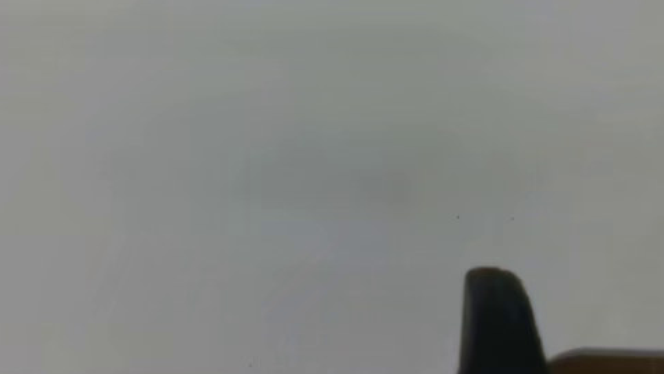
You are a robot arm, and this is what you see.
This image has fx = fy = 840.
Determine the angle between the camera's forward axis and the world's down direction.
23 degrees

